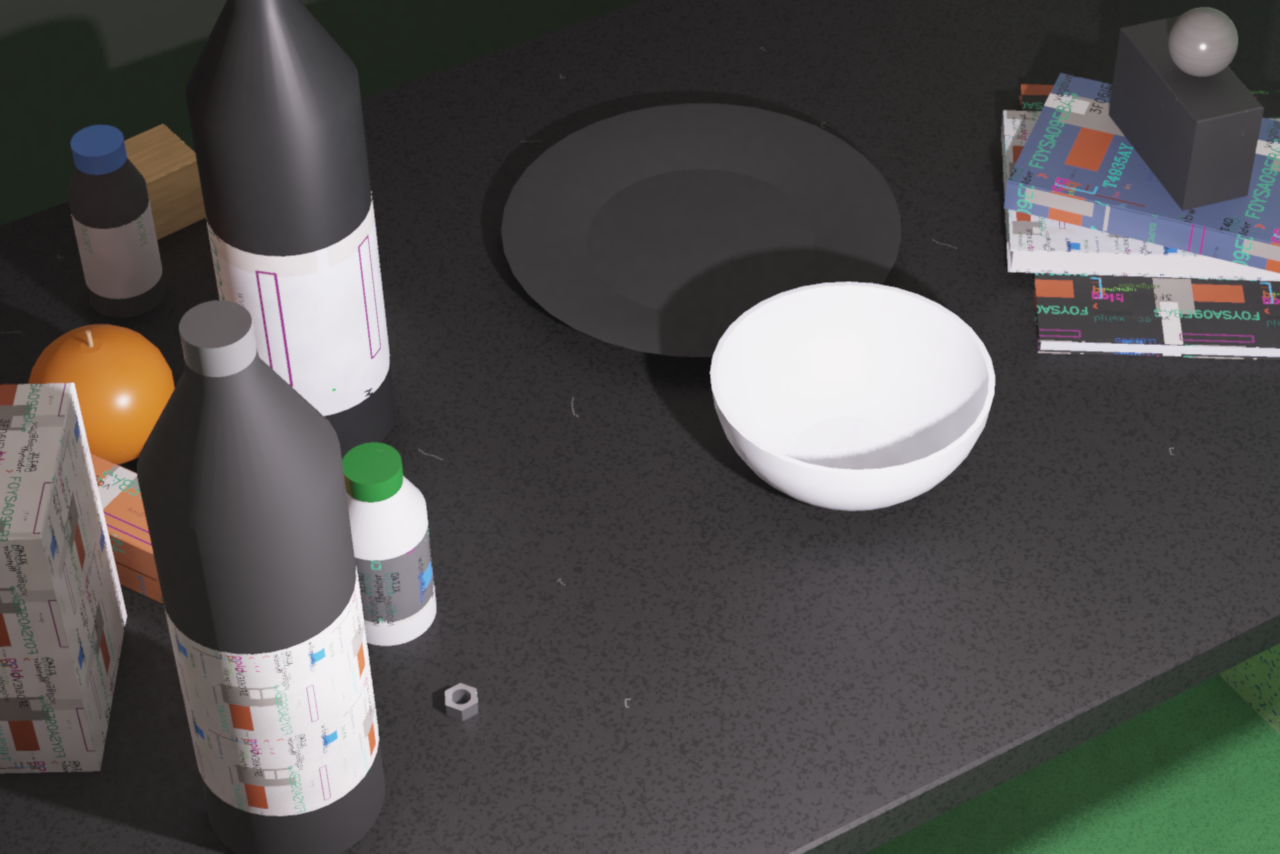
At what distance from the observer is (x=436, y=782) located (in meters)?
1.285

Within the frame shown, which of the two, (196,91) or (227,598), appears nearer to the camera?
(227,598)

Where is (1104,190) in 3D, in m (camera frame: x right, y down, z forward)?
(0.277, -0.141, 1.539)

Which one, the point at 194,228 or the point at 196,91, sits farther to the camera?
the point at 194,228

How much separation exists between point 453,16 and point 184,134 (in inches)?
9.30

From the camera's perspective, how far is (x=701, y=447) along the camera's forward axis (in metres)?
1.455

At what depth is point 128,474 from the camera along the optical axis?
138.9 cm

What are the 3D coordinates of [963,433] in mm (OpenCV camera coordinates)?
(178, 4, 1419)

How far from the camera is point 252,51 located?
4.181ft

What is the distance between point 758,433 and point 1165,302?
268 mm

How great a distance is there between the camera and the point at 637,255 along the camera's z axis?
1.570 m

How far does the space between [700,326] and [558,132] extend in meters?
0.220

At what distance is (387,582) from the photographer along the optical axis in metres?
1.318

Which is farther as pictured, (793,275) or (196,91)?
(793,275)

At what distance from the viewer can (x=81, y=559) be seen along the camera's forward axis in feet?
4.134

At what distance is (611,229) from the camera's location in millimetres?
1589

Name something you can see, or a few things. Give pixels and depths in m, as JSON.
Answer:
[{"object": "bottle", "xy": [262, 597], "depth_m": 1.118}]

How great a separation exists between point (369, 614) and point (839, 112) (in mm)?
530
